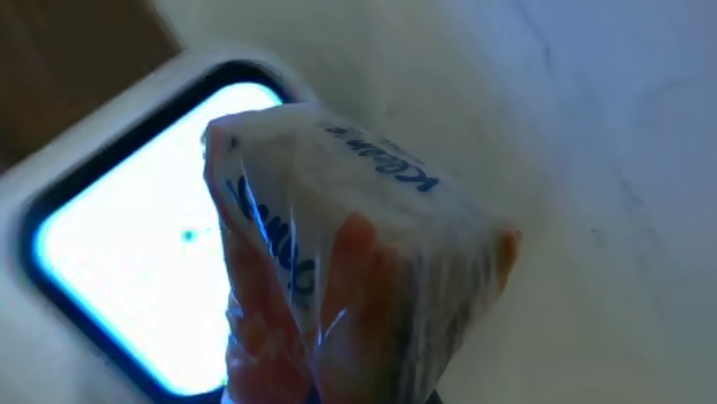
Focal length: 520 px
camera to the orange packet seen at [348, 253] distance pls
Give it in mm. A rough figure will do.
=> 69
Please tell me the depth of the point at [674, 66] as seen from the camera. Give it in mm. A rough figure will do.
=> 152
Do you think the point at [24, 179] or the point at [566, 255] is closer to the camera?
=> point at [24, 179]
Report the depth value at the point at [26, 316]. Give it in mm. A rough figure will do.
=> 122
Work out how far the point at [539, 160] is from the camera's viewpoint. Give it in mm. A rough figure will do.
=> 188
What is the true 3D distance from the orange packet seen at [348, 253] to the point at [566, 255] in mm? A rough figure will do.
=> 159
